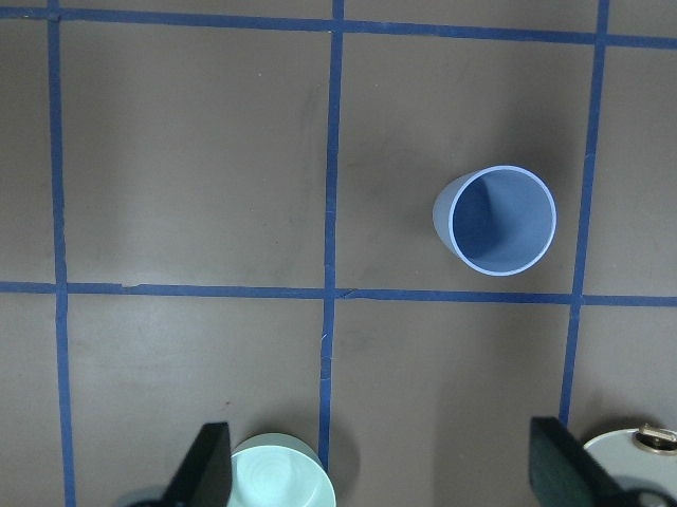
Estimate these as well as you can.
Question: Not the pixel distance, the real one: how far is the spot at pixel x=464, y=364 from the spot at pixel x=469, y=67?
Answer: ~28 cm

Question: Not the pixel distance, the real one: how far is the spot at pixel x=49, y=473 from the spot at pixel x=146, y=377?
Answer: ~14 cm

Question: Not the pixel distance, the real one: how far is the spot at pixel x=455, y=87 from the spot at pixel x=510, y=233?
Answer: ~14 cm

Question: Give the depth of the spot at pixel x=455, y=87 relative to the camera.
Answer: ~44 cm

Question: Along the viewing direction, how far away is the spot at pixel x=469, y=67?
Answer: ~44 cm

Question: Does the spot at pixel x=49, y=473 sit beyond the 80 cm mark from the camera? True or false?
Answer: False

